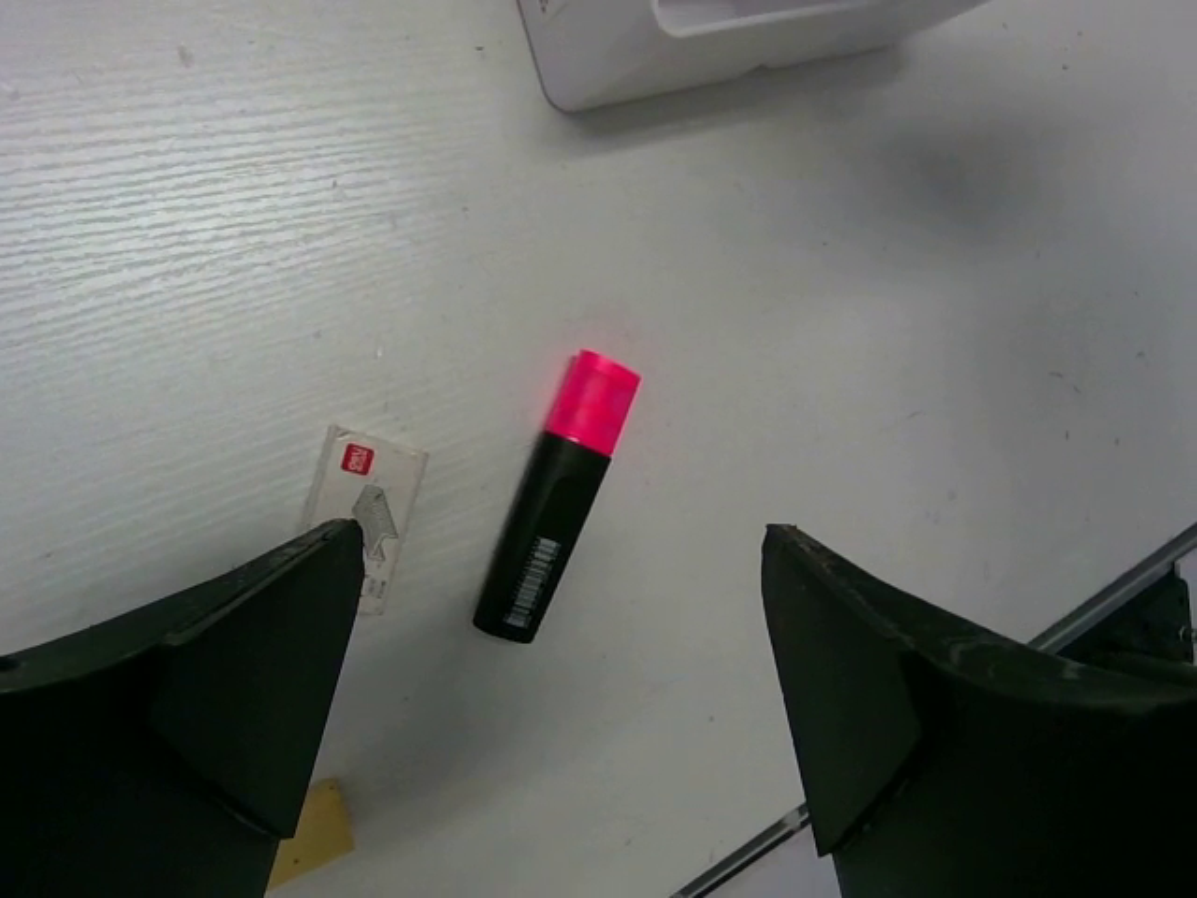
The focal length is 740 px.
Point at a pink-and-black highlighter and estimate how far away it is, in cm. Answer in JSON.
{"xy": [575, 448], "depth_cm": 25.7}
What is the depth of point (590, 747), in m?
0.289
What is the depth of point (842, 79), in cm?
31.6
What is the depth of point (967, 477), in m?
0.376
